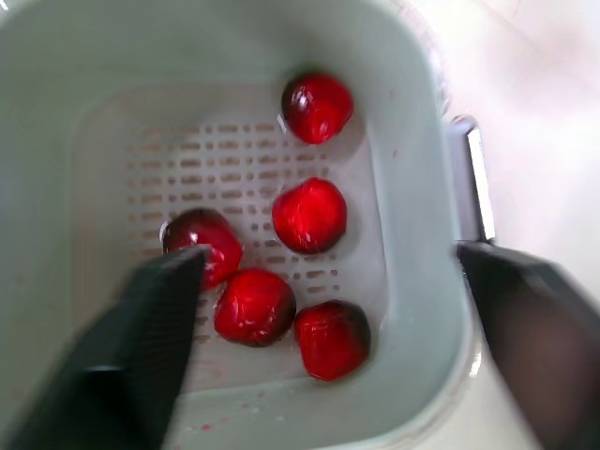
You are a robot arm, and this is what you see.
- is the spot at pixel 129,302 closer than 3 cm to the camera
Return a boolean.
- false
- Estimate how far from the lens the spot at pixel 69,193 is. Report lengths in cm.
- about 16.6 cm
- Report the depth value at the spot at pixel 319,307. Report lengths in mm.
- about 167 mm
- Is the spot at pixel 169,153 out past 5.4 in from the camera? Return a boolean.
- true
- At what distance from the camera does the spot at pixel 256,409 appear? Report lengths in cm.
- about 15.4 cm
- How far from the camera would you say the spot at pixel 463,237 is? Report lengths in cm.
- about 12.1 cm
